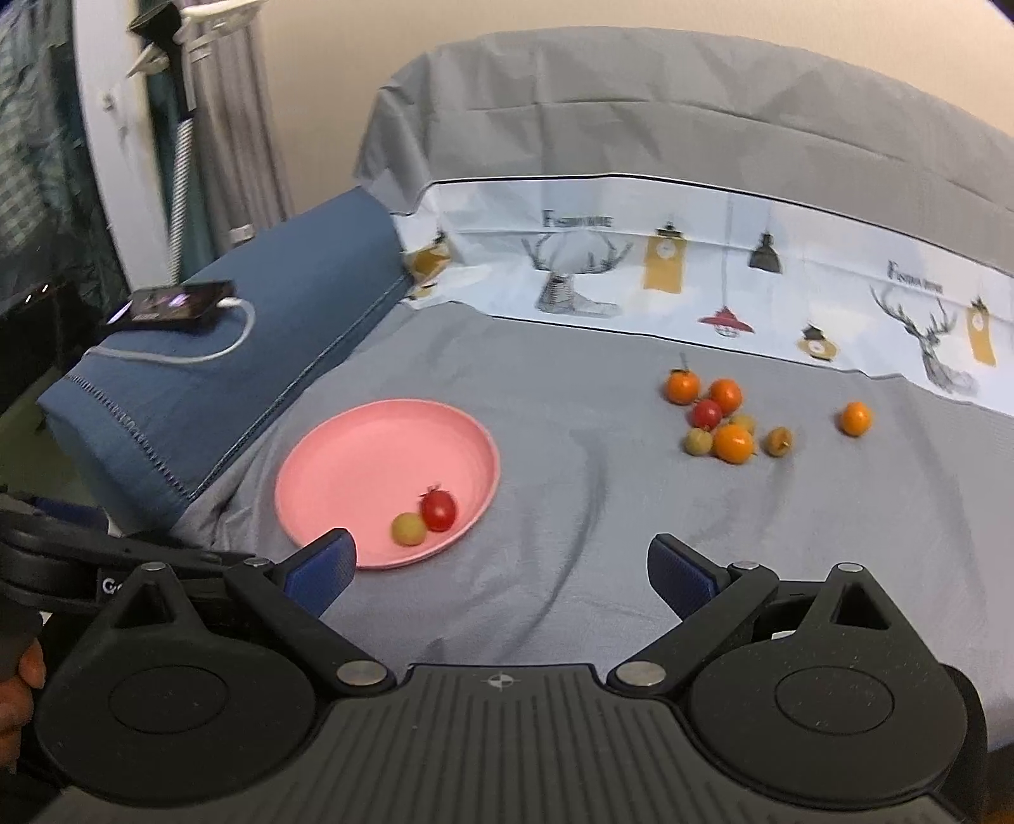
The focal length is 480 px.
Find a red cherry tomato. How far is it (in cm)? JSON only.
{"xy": [438, 510], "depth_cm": 36.9}
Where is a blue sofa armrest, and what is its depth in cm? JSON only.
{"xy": [149, 436], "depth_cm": 31.6}
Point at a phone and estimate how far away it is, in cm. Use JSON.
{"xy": [184, 307], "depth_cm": 37.7}
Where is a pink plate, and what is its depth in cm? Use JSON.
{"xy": [364, 468], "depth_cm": 43.2}
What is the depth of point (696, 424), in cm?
46.2
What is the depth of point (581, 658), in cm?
28.4
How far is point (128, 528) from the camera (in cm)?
35.0
